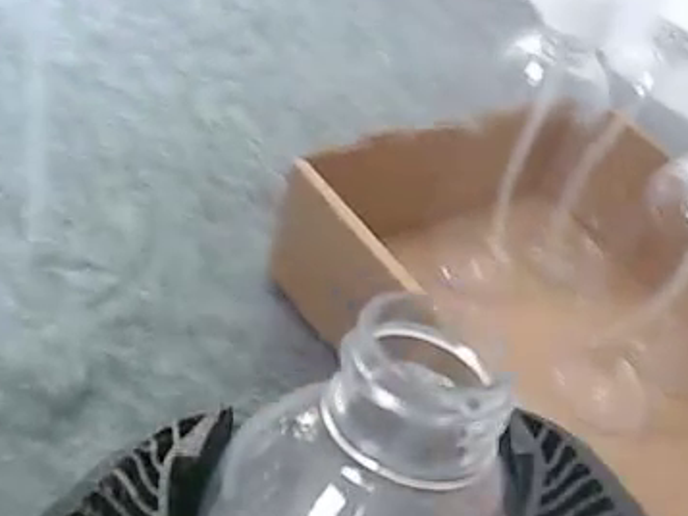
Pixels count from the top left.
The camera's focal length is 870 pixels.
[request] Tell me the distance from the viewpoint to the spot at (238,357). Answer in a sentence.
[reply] I'd estimate 289 millimetres.
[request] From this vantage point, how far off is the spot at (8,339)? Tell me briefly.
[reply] Approximately 273 millimetres.
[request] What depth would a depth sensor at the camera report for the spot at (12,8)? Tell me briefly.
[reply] Maybe 403 millimetres.
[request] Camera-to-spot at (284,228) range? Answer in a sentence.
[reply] The spot at (284,228) sits about 300 millimetres away.
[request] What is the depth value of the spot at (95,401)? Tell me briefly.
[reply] Maybe 265 millimetres.
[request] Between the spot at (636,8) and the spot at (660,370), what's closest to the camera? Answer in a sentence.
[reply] The spot at (660,370) is the nearer one.
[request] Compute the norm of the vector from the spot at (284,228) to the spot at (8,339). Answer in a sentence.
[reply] I get 95 millimetres.
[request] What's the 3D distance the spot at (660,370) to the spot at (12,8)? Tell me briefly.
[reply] About 324 millimetres apart.
